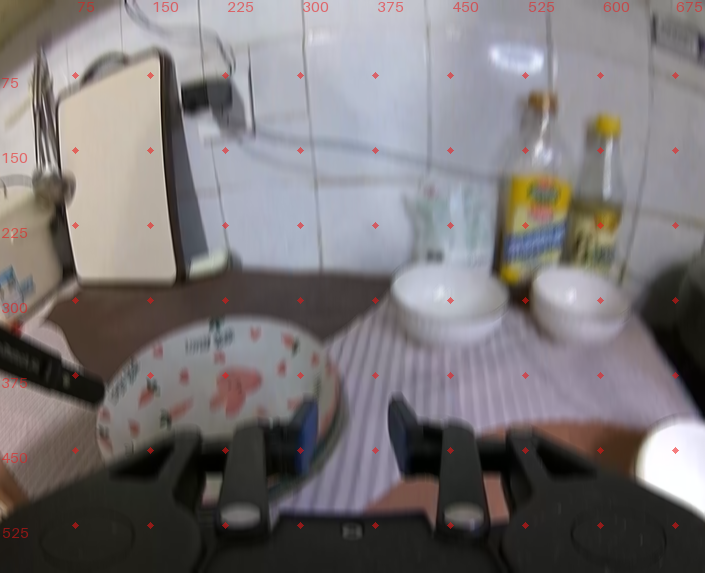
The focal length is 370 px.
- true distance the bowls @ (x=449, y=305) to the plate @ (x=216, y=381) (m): 0.252
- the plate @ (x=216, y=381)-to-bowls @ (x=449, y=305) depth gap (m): 0.090
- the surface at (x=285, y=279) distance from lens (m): 0.521
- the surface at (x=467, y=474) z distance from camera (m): 0.067
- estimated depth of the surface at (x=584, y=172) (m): 0.385
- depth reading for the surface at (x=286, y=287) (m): 0.502
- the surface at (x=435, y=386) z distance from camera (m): 0.327
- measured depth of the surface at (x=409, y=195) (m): 0.460
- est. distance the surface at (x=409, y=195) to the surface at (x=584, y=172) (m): 0.225
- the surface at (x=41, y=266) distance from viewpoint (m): 0.524
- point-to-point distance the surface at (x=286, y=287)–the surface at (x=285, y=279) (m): 0.023
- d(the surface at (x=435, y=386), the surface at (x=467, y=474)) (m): 0.270
